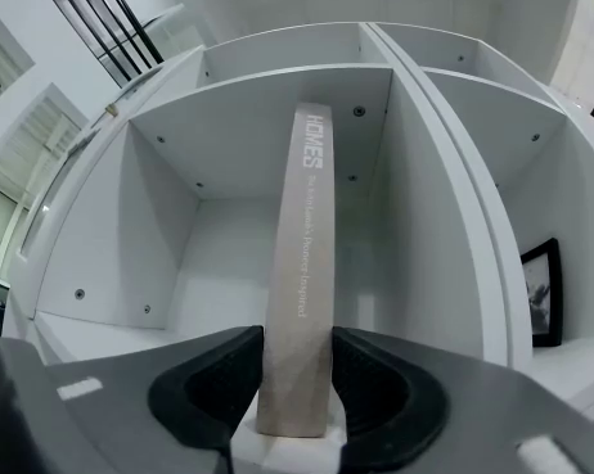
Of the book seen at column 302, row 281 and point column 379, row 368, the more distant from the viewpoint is the book seen at column 302, row 281.
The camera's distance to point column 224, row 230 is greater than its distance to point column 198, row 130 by 13.5 cm.
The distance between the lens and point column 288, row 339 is 10.5 cm.
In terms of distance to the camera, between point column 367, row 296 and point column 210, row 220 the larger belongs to point column 210, row 220.
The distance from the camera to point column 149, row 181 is 29.2 cm.
